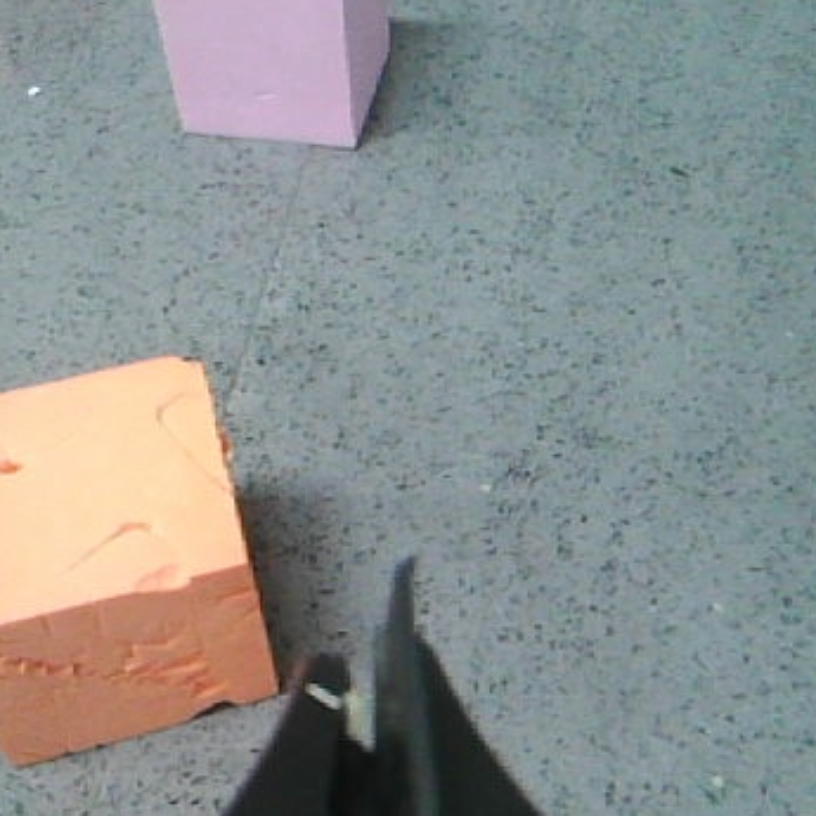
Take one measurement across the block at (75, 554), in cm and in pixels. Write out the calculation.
Real size: about 8.1 cm
Opposite edges: (37, 385), (117, 738)
Size in pixels = sqrt((117 - 37)^2 + (738 - 385)^2) = 362 px
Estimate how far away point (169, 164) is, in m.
0.401
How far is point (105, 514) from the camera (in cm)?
23.6
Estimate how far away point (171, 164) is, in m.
0.401
